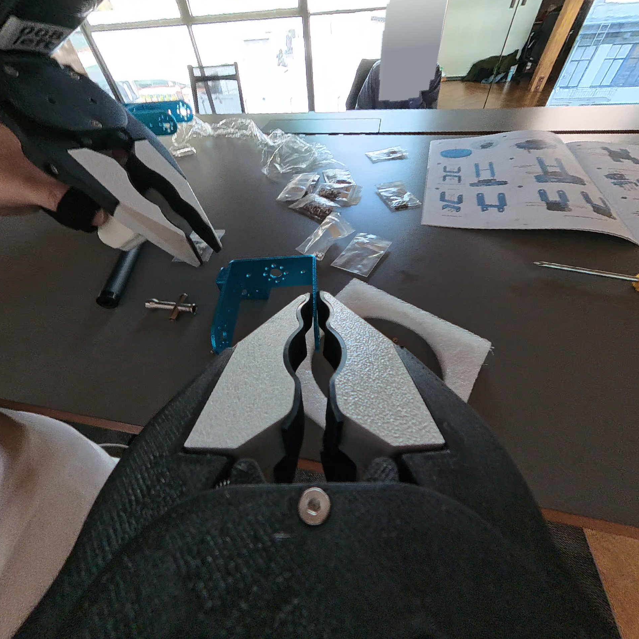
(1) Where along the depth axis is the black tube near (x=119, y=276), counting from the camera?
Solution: 26cm
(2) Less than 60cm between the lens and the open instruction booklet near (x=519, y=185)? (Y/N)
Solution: Y
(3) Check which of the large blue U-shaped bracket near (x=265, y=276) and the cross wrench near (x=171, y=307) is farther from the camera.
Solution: the cross wrench
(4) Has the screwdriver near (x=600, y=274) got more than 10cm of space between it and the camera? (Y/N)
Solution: Y
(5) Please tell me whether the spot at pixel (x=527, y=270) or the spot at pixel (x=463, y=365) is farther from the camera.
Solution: the spot at pixel (x=527, y=270)
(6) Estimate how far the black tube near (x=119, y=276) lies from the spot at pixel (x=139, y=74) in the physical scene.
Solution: 446cm
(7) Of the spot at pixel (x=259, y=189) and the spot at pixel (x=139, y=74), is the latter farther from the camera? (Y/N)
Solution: Y
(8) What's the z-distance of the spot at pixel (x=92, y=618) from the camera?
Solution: 4cm
